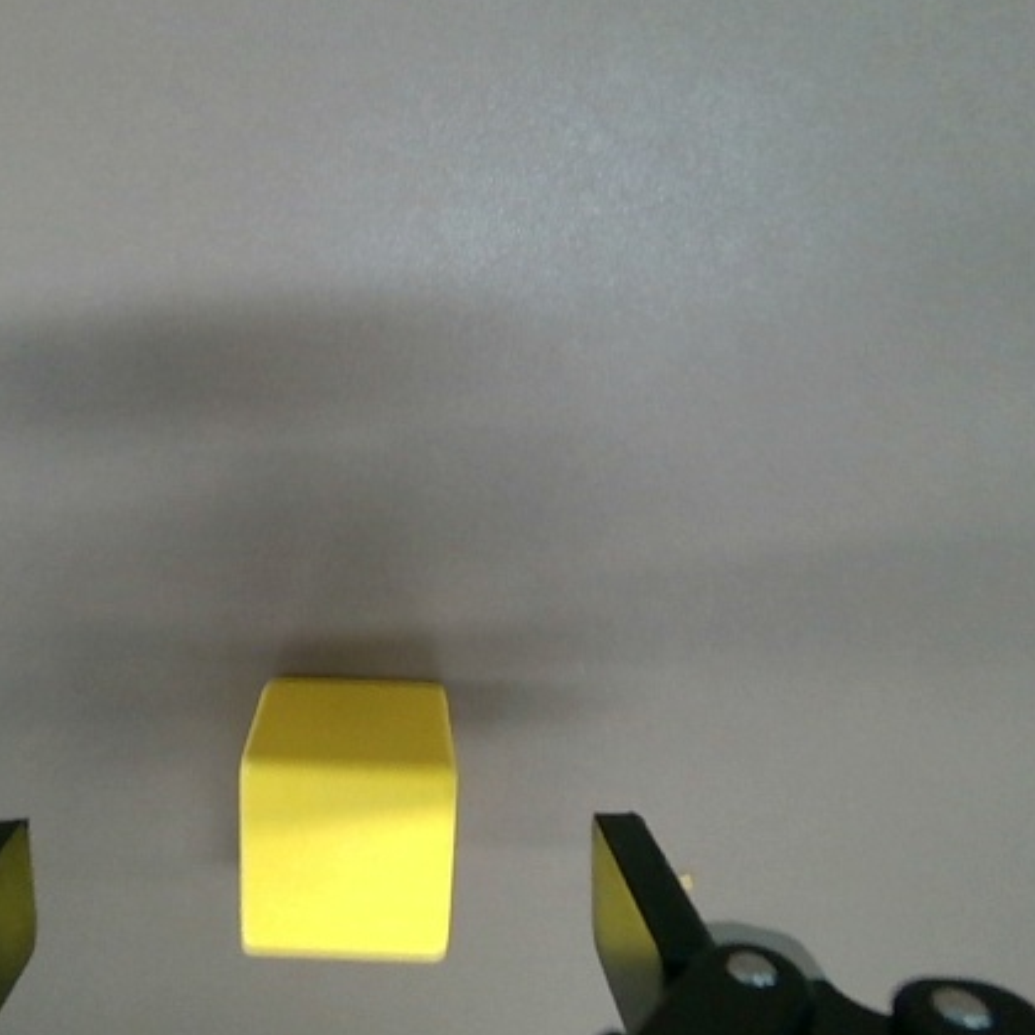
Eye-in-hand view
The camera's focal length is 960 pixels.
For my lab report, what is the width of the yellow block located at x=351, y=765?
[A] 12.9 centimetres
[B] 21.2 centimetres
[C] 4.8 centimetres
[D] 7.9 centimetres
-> [C]
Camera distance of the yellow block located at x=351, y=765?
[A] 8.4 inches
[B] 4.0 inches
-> [A]
